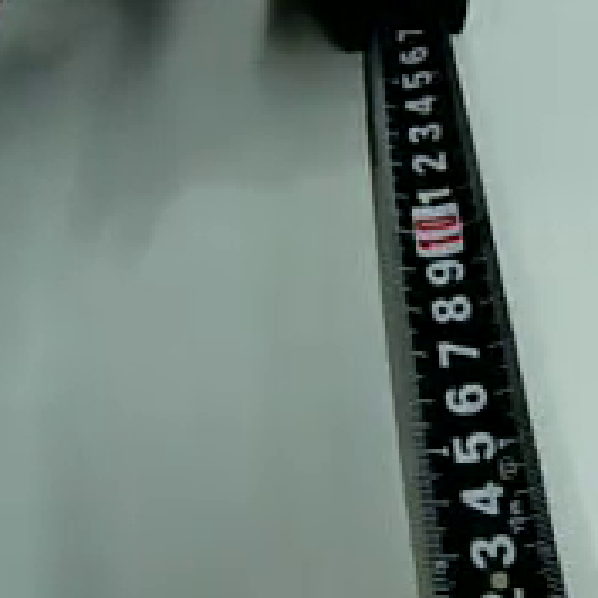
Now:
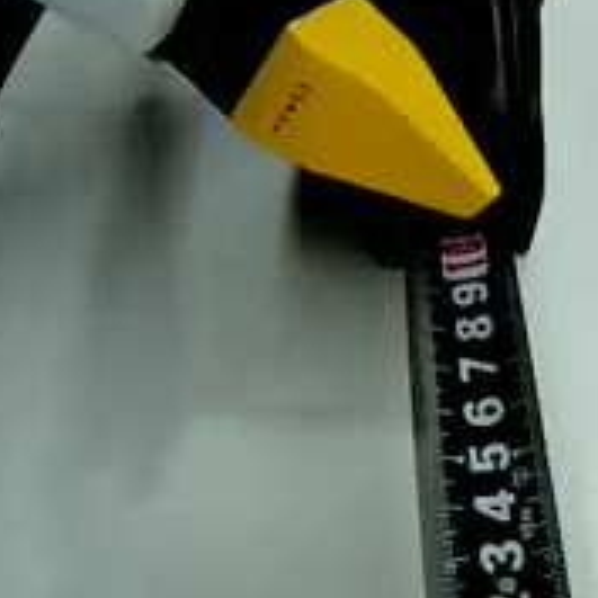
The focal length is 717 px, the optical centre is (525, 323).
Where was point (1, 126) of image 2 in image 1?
[9, 14]
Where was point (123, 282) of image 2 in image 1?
[121, 109]
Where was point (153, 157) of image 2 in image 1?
[142, 22]
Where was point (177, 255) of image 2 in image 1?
[168, 82]
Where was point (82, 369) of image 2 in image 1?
[85, 179]
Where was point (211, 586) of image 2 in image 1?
[192, 322]
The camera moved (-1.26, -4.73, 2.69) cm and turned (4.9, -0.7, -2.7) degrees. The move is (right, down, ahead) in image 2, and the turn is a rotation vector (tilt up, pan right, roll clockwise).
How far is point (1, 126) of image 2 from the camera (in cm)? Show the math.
Match in image 1: (9, 14)
Lens distortion: too large to triangulate
Estimated depth: about 22.8 cm
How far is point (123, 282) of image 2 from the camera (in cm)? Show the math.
Match in image 1: (121, 109)
Lens distortion: too large to triangulate
Estimated depth: about 18.2 cm
